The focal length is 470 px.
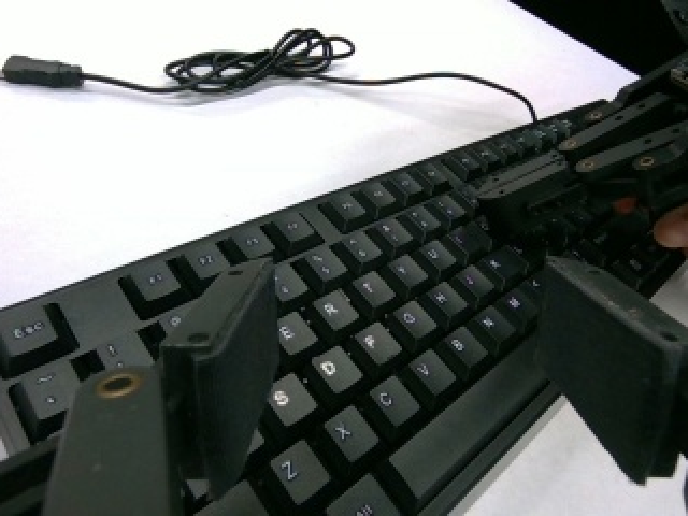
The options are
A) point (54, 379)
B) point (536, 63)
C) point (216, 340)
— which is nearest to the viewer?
point (216, 340)

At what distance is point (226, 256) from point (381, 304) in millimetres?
62

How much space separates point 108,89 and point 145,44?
0.061 metres

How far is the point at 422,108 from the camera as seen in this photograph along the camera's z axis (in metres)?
0.330

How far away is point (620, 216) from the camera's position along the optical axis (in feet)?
0.847

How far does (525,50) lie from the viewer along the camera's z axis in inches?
17.82

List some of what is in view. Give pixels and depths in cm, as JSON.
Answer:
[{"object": "USB plug", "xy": [22, 69], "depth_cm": 24.9}]

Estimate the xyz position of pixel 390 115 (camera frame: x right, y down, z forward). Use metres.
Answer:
(0.032, -0.097, 0.315)

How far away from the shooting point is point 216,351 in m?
0.070

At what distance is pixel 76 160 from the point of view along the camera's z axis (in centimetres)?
22.4

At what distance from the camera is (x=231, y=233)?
186mm

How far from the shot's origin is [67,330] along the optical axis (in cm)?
15.1

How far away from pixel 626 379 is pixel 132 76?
0.976ft

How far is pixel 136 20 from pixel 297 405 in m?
0.304

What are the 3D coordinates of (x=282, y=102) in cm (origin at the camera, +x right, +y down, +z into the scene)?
(-3.8, -9.8, 29.7)

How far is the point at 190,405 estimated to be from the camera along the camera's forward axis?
70 millimetres

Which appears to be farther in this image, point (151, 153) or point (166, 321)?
point (151, 153)

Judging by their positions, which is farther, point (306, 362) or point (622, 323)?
point (306, 362)
